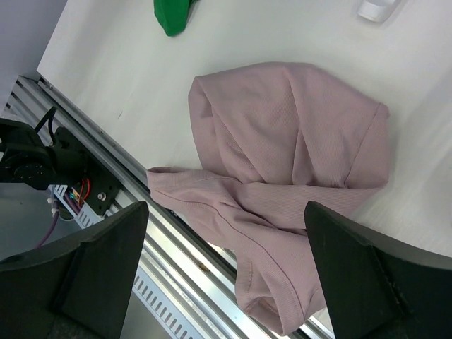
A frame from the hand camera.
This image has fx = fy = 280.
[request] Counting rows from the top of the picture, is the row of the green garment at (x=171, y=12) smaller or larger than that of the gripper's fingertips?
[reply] Smaller
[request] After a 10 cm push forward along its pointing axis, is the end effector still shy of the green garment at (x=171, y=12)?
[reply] Yes
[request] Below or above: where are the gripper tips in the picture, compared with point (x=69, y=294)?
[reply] Above
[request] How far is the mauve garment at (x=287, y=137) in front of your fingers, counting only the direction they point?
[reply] 15.9 cm
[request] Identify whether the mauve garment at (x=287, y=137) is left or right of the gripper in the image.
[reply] Right
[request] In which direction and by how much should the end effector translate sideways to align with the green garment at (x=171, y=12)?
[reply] 8.1 cm to the left
